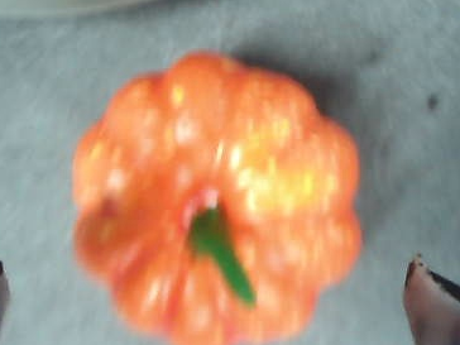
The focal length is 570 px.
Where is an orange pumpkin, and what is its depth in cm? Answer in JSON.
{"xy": [216, 182], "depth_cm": 14.4}
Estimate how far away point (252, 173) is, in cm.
14.3
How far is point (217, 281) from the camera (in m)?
0.146
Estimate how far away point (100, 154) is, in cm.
15.2
